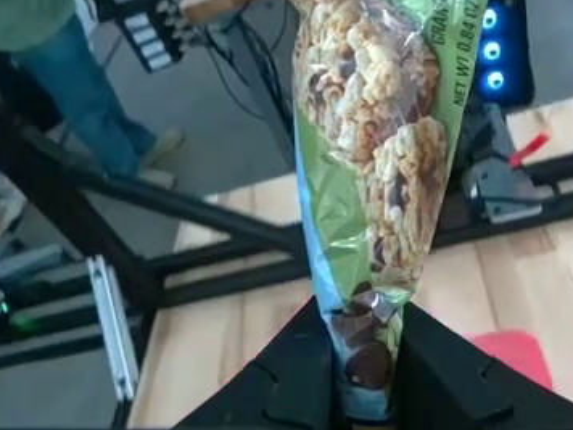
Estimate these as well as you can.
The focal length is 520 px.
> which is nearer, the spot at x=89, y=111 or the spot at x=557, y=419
The spot at x=557, y=419.
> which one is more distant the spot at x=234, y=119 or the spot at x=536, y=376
The spot at x=234, y=119.
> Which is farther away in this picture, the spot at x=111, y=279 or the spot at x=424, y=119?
The spot at x=111, y=279.
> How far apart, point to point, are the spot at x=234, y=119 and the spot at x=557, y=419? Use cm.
256.0 centimetres.
